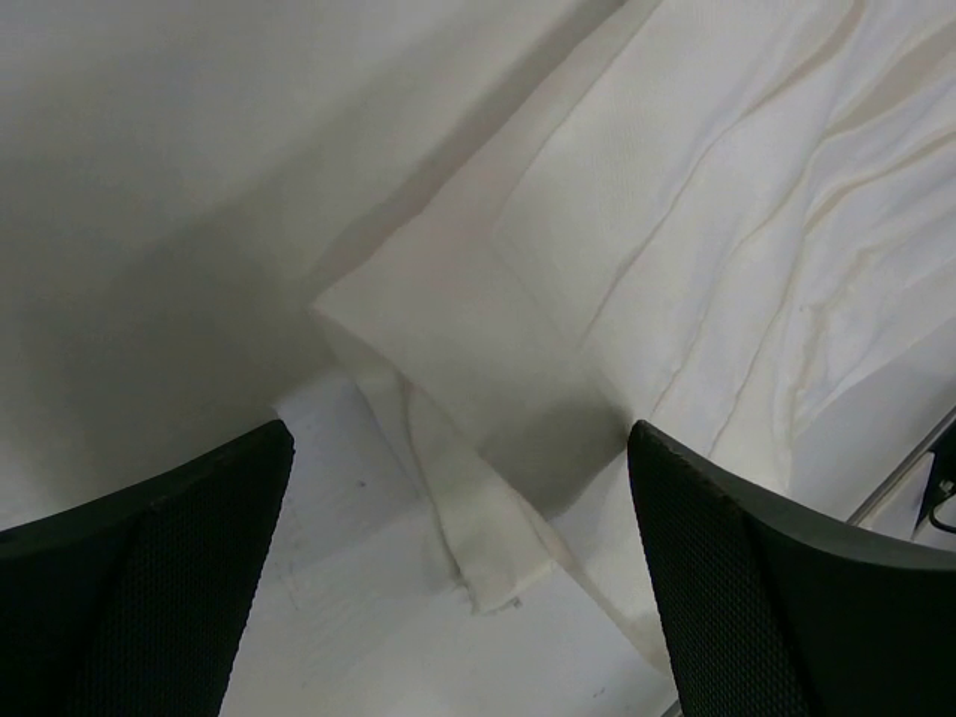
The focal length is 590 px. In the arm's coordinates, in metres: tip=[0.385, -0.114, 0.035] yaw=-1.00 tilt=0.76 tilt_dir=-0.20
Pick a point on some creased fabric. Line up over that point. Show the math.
Creased fabric: pixel (702, 235)
Where the gripper would land: (412, 397)
Gap right in the picture ≈ 0.070 m
Gap up in the picture ≈ 0.046 m
Picture right, in the arm's axes = (cos(yaw), sin(yaw)) = (cos(-1.00), sin(-1.00)) = (0.540, -0.841)
Picture up, in the arm's axes = (-sin(yaw), cos(yaw)) = (0.841, 0.540)
Move = gap right × picture right + gap up × picture up = 0.070 × (0.540, -0.841) + 0.046 × (0.841, 0.540) = (0.076, -0.034) m
Target = tip + move = (0.385, -0.114) + (0.076, -0.034) = (0.461, -0.148) m
Distance to move = √(0.076² + (-0.034)²) = 0.083 m
Lined up before the move (within 0.02 m)? 0.083 ≥ 0.02, so no
